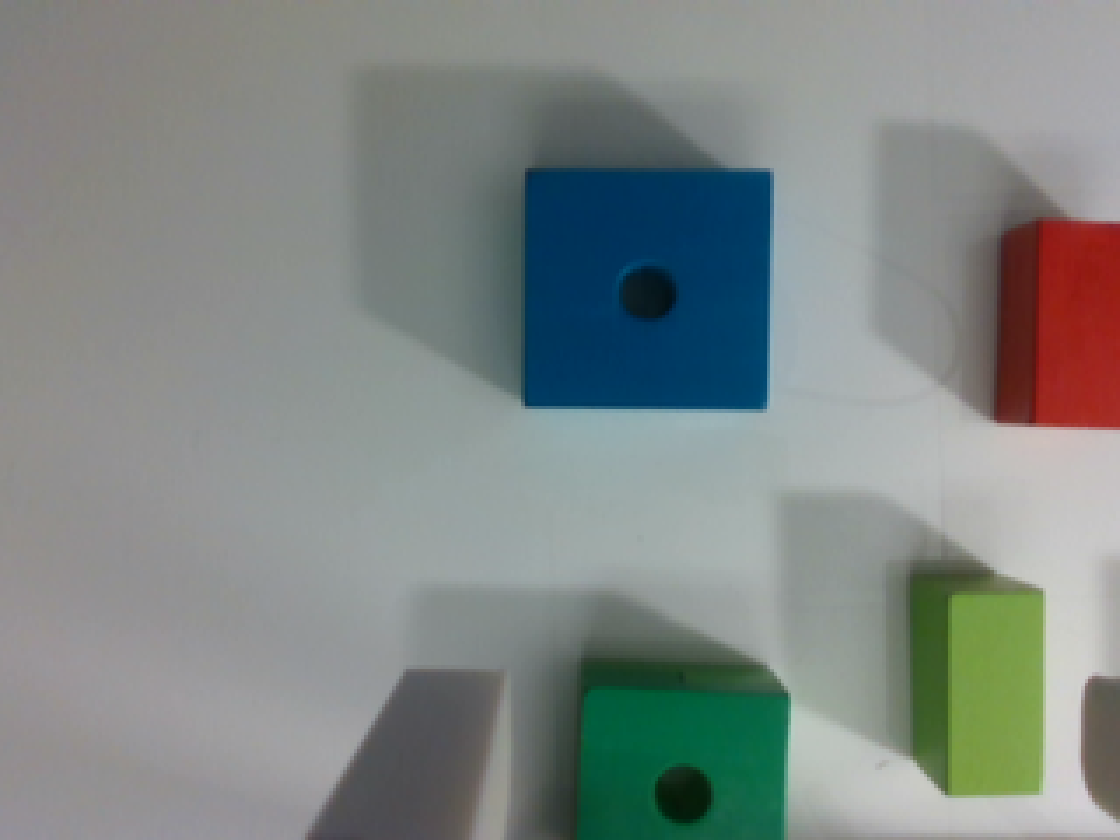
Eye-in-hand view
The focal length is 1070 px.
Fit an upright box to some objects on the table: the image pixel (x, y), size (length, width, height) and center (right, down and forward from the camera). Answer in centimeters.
- green block: [974, 638]; [6.1, 3.0, 3.0]; [12.3, 7.7, 32.4] cm
- blue block: [642, 288]; [6.9, 6.7, 3.0]; [2.5, -3.7, 32.0] cm

